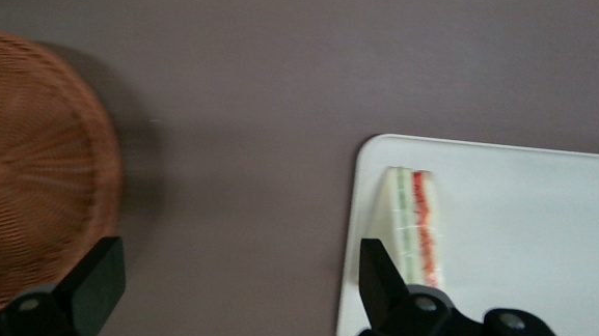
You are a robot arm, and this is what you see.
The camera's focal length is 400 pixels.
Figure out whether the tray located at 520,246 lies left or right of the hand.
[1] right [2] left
1
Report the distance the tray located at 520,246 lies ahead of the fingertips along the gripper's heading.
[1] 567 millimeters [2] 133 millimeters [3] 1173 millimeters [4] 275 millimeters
4
